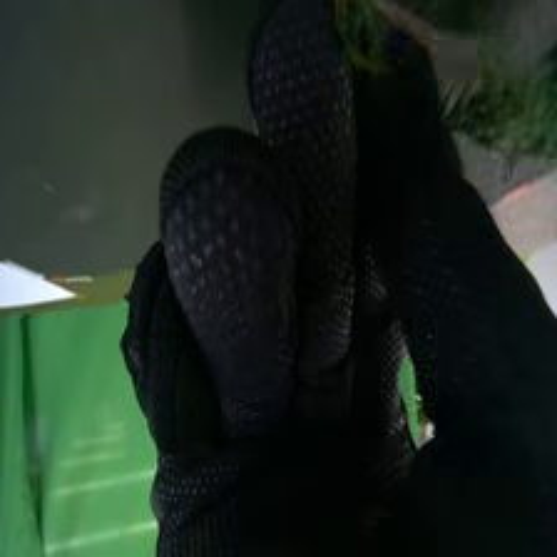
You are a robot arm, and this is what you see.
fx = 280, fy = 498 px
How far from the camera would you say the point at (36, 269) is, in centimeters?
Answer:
26
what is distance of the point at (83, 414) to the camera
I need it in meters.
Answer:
1.13
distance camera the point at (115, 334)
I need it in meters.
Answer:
1.18
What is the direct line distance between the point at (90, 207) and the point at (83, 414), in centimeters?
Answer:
121
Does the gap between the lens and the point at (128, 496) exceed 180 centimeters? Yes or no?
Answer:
no
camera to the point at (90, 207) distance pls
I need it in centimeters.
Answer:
19
